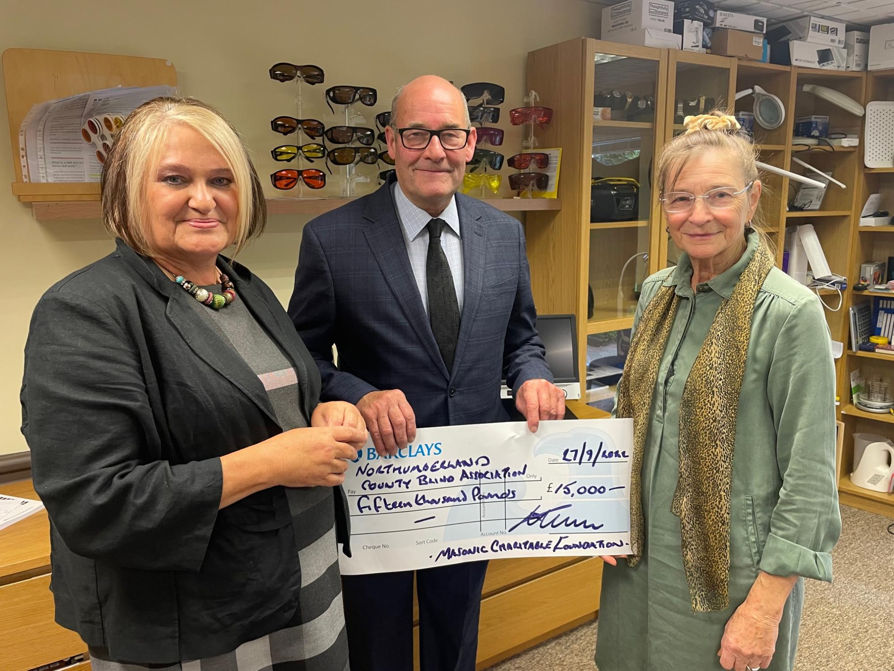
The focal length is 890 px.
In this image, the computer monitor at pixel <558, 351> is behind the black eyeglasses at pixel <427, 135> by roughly three feet.
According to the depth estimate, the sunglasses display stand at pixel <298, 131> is eight feet from the camera.
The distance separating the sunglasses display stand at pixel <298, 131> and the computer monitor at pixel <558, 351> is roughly three feet.
